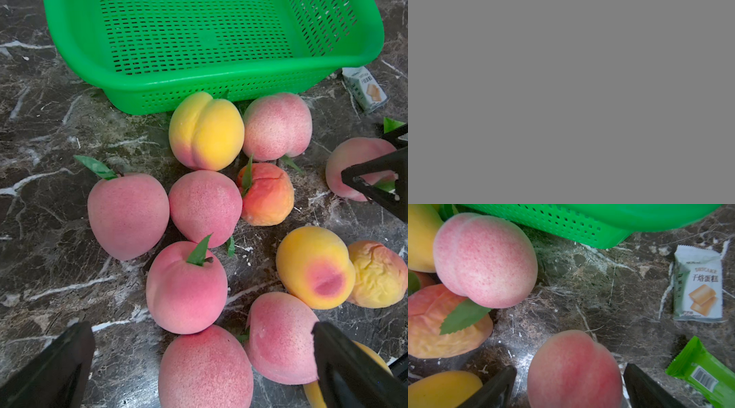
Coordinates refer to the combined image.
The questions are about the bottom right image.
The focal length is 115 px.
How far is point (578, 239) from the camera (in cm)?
13.7
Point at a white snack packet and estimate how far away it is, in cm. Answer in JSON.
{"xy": [697, 283], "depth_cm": 13.1}
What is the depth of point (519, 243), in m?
0.095
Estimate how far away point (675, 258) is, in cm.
14.9
